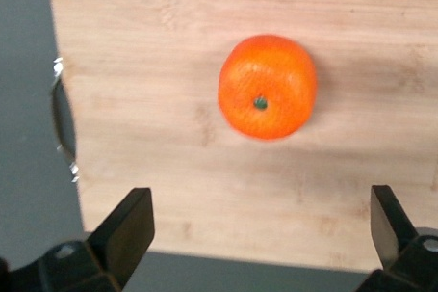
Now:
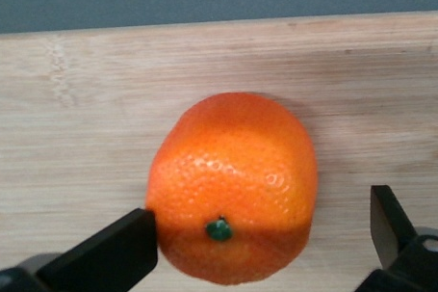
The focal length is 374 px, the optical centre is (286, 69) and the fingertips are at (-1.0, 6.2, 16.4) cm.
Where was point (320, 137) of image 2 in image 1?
[328, 64]
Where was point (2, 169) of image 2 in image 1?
[120, 68]
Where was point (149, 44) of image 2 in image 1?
out of view
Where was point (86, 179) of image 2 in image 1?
[174, 79]
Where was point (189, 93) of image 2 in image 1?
[248, 28]
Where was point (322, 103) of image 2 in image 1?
[332, 42]
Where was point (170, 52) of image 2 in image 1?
[241, 0]
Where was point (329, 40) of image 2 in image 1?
[341, 3]
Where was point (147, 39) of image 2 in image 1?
out of view
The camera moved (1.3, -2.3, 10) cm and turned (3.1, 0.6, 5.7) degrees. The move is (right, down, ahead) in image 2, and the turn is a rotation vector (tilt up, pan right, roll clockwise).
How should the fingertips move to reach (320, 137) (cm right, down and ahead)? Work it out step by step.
Same point in image 1: (328, 64)
Lens distortion: small
Without the rotation = (328, 64) rotated by (-3.1, -0.6, -5.7) degrees = (324, 80)
Parallax in y = 80 - 137 = -57 px
Pixels from centre = 80 - 69 = 11 px
Depth = (focal length * move down - pixels from centre * move ahead) / parallax = (374 * (-2.3) - 11 * 10) / (-57) = (-860.2 - 110) / (-57) = -970.2 / (-57) = 17.0 cm
Right of the camera = (x - centre x) * depth / focal length = (320 - 286) * 17.0 / 374 = 1.5 cm
Down from the camera = (y - centre y) * depth / focal length = (137 - 69) * 17.0 / 374 = 3.1 cm
Offset = (right, down, depth) - fingertips = (1.5, 3.1, 17.0) - (-1.0, 6.2, 16.4) = (2.5, -3.1, 0.6) cm
Between the fingers? no
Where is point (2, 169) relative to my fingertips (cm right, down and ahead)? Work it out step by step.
Same point in image 1: (120, 68)
Lens distortion: small
Without the rotation = (120, 68) rotated by (-3.1, -0.6, -5.7) degrees = (117, 105)
Parallax in x = 117 - 2 = 115 px
Pixels from centre = 117 - 286 = -169 px
Depth = (focal length * move right - pixels from centre * move ahead) / parallax = (374 * 1.3 - (-169) * 10) / 115 = (486.2 - (-1690)) / 115 = 2176.2 / 115 = 18.9 cm
Right of the camera ~ -14.5 cm
Down from the camera ~ 5.1 cm
Offset = (right, down, depth) - fingertips = (-14.5, 5.1, 18.9) - (-1.0, 6.2, 16.4) = (-13.5, -1.1, 2.5) cm
Between the fingers? no
